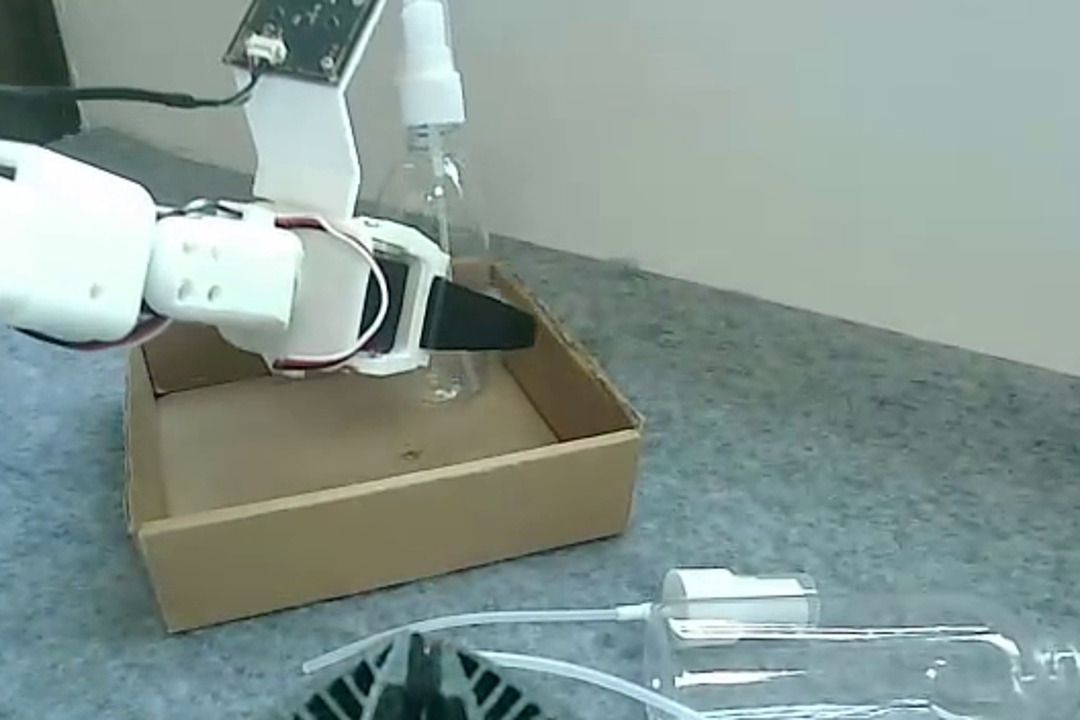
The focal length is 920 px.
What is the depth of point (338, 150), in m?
0.27
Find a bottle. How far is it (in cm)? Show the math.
Pixel: (802, 667)
Endpoints: (648, 644), (1067, 702)
Size in pixels = sqrt((1067 - 648)**2 + (702 - 644)**2) = 423 px
Real size ~ 11.5 cm
Depth = focal length * real size / size in pixels = 920 * 11.5 / 423 = 25.0 cm
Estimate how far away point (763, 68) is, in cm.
41.0
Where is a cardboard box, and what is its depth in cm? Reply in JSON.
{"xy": [401, 504], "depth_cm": 27.3}
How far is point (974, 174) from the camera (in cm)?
38.4
